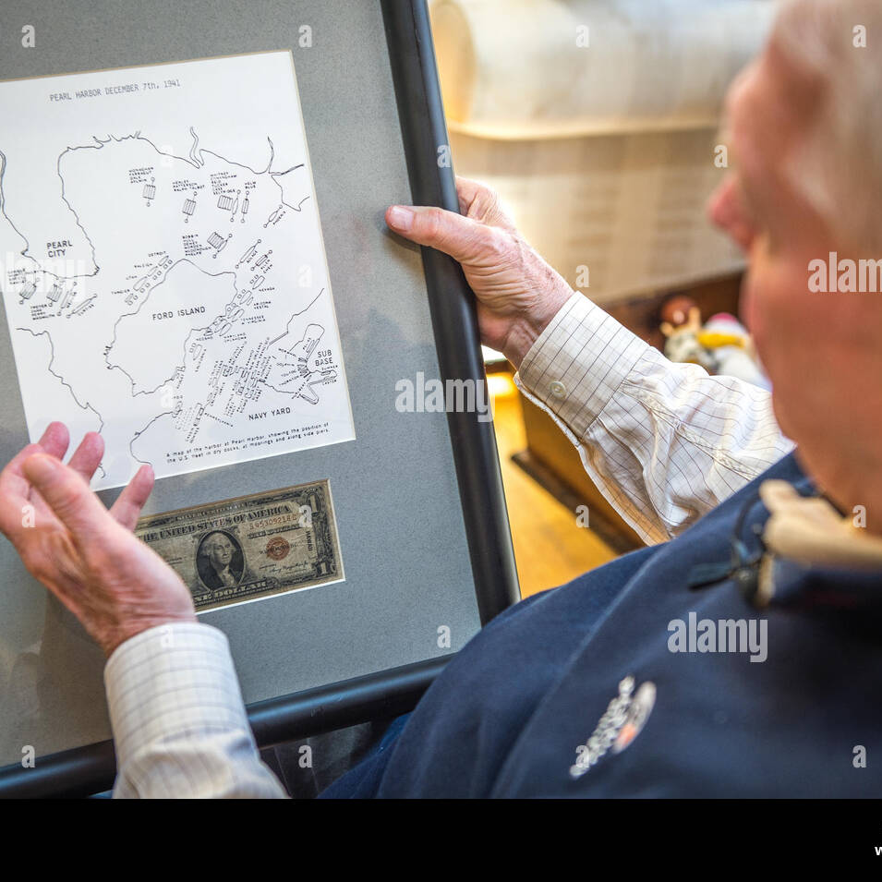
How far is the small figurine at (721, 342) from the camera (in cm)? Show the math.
Edge pixels: (663, 305), (769, 387)
Physical size ~ 35.5 cm
Size in the image = sqrt((769 - 663)**2 + (387 - 305)**2) = 134 px
Focal length ~ 900 px
Depth = focal length * physical size / size in the image = 900 * 35.5 / 134 = 238.4 cm
